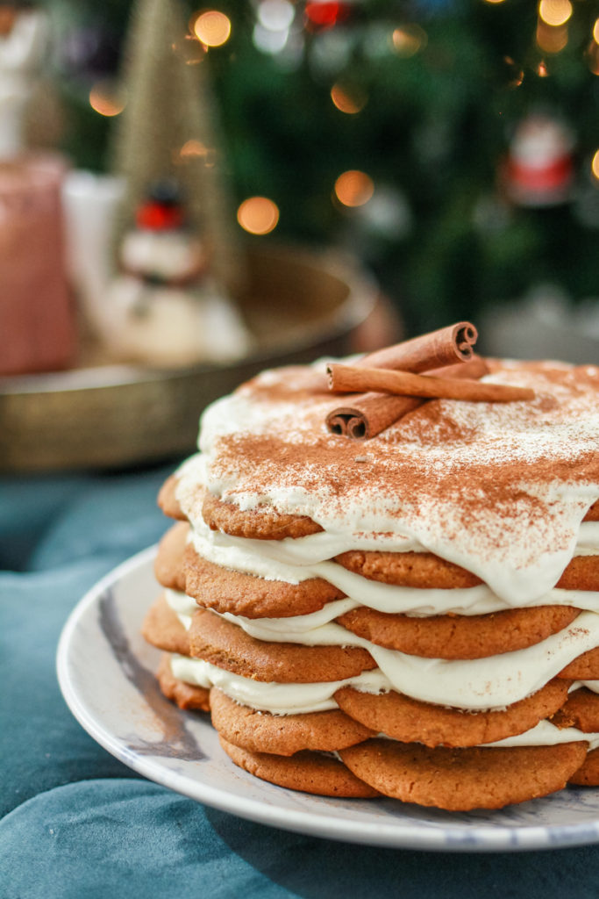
Query: Along the viewing direction, how far away is the santa ornament?
Result: about 99.6 cm
Query: Could you estimate how far the spot at pixel [329, 73] is from the camera?
Result: about 97.2 cm
Query: how far the cinnamon stick at [418, 384] from the snowman figurine at [167, 294]
Result: about 36.7 cm
Query: Taking depth into account, what's the distance between the gingerbread cookie at [463, 772] and the santa ornament at [539, 162]?
Result: about 67.3 cm
